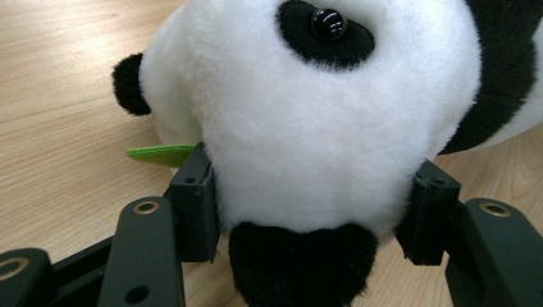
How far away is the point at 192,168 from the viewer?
81 mm

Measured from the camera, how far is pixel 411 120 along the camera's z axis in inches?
3.03

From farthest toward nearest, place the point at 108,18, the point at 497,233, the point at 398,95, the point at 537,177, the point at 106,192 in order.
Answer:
the point at 537,177, the point at 108,18, the point at 106,192, the point at 398,95, the point at 497,233

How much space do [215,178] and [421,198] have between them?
58 millimetres

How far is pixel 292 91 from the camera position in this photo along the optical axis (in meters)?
0.082

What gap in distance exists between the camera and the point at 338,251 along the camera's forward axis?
0.076 meters

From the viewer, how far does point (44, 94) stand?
0.150 m

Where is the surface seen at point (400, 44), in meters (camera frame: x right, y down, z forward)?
(0.039, -0.033, 0.083)

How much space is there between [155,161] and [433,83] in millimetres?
104

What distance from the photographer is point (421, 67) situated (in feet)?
0.274

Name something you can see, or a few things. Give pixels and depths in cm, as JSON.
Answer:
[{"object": "glossy bead eye", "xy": [328, 23], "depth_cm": 8.4}]

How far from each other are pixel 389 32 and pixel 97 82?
16.0 cm

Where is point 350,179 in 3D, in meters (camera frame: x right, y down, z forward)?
(0.021, 0.007, 0.076)

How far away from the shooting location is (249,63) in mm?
84

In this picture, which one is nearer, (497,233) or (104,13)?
(497,233)

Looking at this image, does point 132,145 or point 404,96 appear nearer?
point 404,96

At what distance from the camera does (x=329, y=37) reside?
8.4 centimetres

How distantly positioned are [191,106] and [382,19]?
6.6cm
